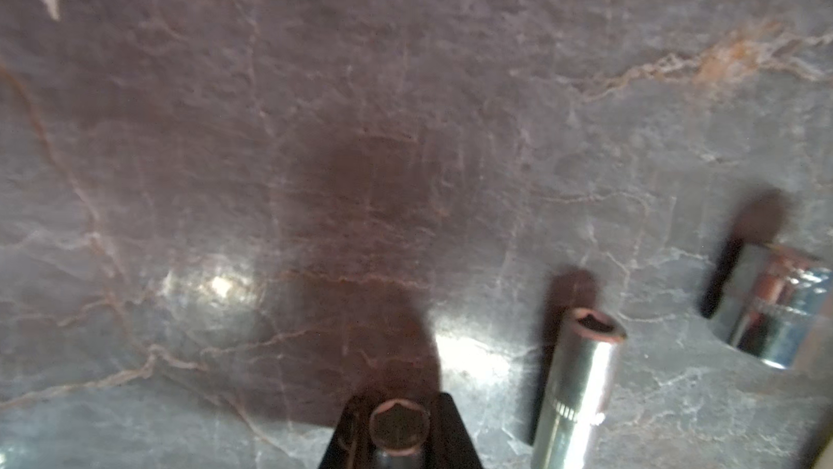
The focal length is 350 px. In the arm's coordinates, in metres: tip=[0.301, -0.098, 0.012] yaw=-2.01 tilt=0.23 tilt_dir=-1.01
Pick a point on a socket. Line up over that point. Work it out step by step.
Socket: pixel (399, 466)
Spot straight below the gripper: (399, 413)
Offset right in the picture: about -0.002 m
Offset up in the picture: about 0.001 m
Picture right, in the arm's axes = (cos(yaw), sin(yaw)) = (cos(-2.01), sin(-2.01)) = (-0.425, -0.905)
Picture up, in the arm's axes = (-sin(yaw), cos(yaw)) = (0.905, -0.425)
Move = offset right * picture right + offset up * picture up = -0.002 * (-0.425, -0.905) + 0.001 * (0.905, -0.425) = (0.002, 0.001) m
Goal = tip + move = (0.301, -0.098) + (0.002, 0.001) = (0.303, -0.097) m
Distance to move = sqrt(0.002^2 + 0.001^2) = 0.002 m
Lined up before moving (within 0.02 m)? 0.002 < 0.02, so yes
